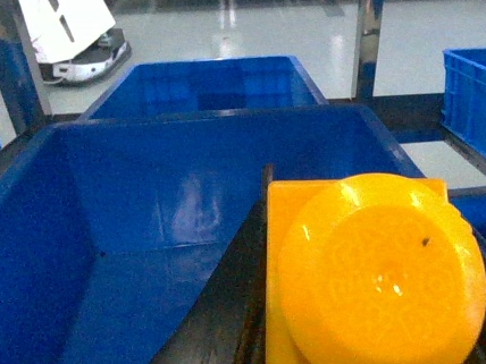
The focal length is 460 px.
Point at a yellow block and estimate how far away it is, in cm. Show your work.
Pixel: (380, 281)
Endpoints: (267, 274), (485, 274)
Size in the image = 485 - 267 = 218 px
True size ≈ 3.1 cm
Distance from the camera = focal length * true size / size in the image = 460 * 3.1 / 218 = 6.5 cm
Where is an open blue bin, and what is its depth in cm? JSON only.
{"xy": [97, 208], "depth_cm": 54.6}
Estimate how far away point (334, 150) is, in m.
0.56
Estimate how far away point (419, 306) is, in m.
0.06
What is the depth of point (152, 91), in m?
0.97
